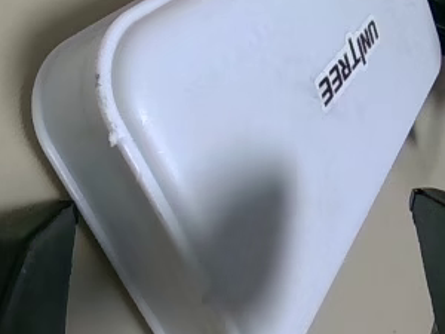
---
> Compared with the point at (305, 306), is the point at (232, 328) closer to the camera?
Yes.
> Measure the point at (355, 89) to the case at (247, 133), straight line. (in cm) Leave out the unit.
6.7
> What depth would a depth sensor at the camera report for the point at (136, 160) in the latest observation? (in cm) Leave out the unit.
11.8
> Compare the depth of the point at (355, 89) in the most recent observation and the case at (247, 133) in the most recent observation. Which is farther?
point at (355, 89) in the most recent observation
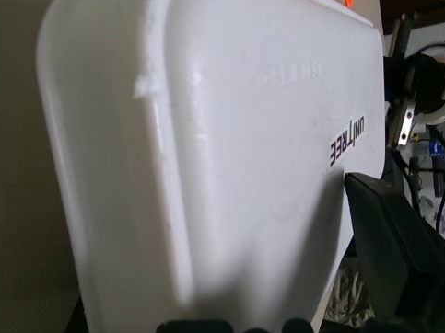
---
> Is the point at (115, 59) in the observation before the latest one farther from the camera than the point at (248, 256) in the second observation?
Yes.
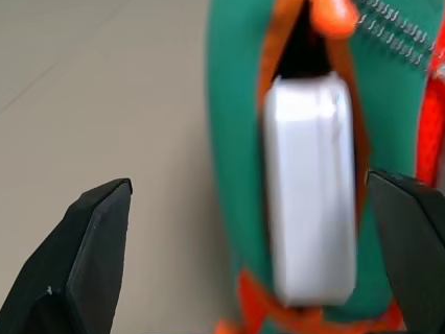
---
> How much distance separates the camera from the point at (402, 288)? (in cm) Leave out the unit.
9.7
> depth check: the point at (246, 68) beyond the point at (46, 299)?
Yes.
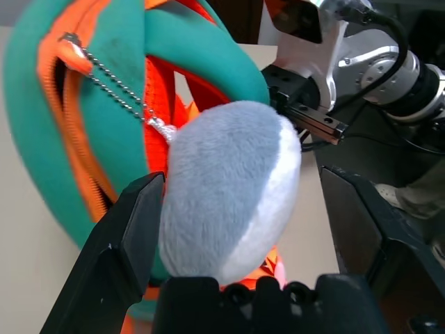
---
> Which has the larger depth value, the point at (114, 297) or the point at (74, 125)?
point at (74, 125)
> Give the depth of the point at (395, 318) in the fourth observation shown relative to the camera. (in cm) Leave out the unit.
7.2
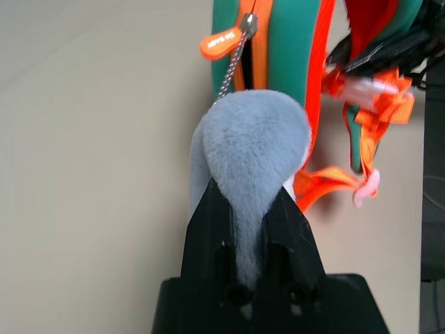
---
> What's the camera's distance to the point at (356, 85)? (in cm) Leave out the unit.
24.3
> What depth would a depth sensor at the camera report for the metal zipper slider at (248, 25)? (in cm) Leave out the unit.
16.3
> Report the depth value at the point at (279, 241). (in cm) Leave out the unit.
7.9
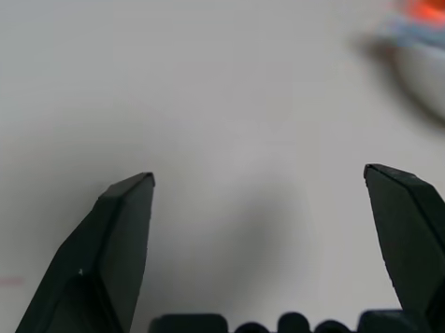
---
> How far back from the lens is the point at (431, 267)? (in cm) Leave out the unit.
8.0
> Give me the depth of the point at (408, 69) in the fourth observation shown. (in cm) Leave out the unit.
30.3
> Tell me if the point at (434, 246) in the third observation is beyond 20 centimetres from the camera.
No.
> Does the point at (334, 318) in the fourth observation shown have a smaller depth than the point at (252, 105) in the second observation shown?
Yes.
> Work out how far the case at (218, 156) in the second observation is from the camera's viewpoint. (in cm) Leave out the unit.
7.1
